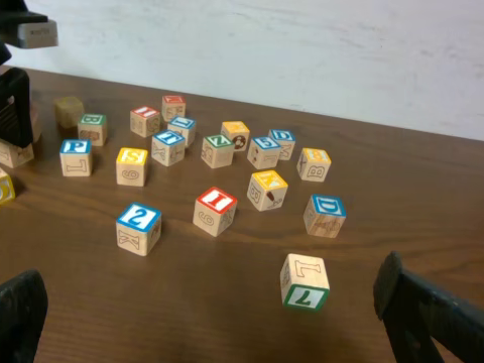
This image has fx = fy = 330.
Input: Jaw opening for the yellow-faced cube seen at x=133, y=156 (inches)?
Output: It measures about 1.3in.
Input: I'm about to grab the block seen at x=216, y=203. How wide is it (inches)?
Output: Maybe 1.7in.
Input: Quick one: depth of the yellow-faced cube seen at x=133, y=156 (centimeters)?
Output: About 35.4cm.
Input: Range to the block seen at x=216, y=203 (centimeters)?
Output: Its depth is about 31.2cm.
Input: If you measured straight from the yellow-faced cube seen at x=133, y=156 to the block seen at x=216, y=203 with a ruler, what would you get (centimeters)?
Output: About 10.9cm apart.
